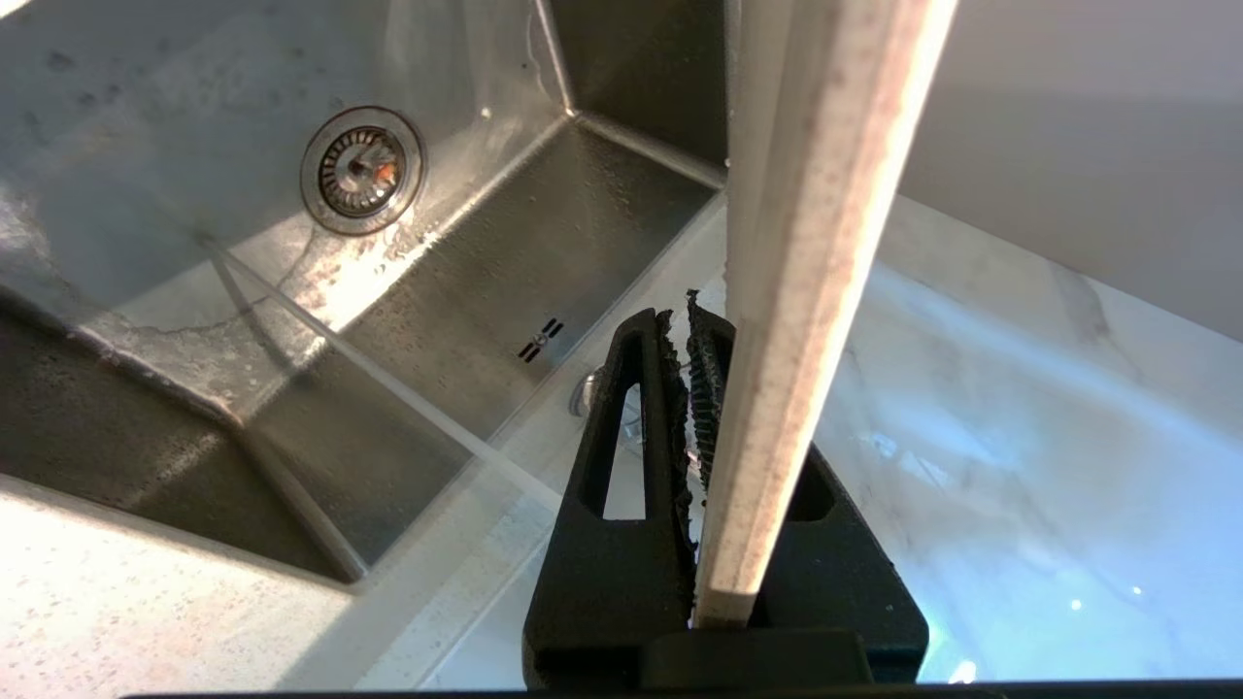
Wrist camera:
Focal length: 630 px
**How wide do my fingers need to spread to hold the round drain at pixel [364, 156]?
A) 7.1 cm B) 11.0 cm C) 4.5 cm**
B)

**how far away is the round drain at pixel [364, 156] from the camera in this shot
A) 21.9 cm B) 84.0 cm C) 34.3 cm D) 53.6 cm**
D)

